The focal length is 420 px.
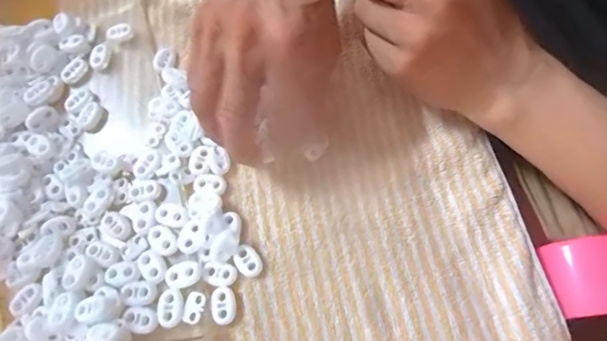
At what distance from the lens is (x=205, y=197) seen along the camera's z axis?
0.934 feet

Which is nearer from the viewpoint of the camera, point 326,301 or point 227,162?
point 326,301

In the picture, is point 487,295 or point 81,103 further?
point 81,103

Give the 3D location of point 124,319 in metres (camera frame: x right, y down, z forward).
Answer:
(-0.108, 0.090, 0.261)

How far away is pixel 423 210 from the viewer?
0.917 feet

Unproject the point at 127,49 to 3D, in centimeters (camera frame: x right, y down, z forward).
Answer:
(-14.3, -9.8, 34.7)

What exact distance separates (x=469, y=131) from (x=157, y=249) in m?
0.227

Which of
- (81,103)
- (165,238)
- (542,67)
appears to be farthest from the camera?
(81,103)

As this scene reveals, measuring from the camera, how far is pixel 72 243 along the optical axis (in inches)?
11.28

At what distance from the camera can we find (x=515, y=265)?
259 millimetres

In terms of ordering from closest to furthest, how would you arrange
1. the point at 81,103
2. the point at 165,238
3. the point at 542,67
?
the point at 542,67 → the point at 165,238 → the point at 81,103

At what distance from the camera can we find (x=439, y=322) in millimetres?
252

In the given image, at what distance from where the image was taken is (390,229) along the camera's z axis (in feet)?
0.909

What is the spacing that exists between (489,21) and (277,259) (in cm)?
19.3

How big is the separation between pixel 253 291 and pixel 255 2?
0.175 metres

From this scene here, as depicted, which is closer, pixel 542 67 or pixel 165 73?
pixel 542 67

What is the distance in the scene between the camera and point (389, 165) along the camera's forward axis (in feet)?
0.955

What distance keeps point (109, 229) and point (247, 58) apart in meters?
0.149

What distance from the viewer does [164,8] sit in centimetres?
36.2

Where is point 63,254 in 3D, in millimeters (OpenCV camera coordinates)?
(-156, 55, 282)

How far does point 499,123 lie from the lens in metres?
0.257

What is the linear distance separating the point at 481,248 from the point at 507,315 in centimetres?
4.2
